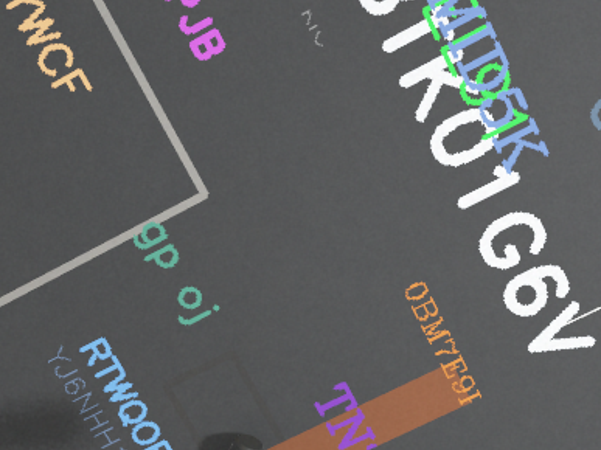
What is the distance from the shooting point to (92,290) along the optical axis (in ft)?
0.681

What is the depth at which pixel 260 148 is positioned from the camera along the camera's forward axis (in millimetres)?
196

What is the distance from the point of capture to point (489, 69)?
0.186m

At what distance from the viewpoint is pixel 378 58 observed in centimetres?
18.9

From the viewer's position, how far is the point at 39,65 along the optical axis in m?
0.201

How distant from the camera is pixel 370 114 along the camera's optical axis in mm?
191

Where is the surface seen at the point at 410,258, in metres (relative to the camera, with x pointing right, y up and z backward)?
(0.035, -0.011, -0.195)

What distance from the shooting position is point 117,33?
0.197 meters

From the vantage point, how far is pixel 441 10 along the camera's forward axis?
0.610 ft

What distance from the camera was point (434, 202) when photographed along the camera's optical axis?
0.631 ft

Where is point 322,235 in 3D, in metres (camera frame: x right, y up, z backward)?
(0.007, -0.003, -0.197)
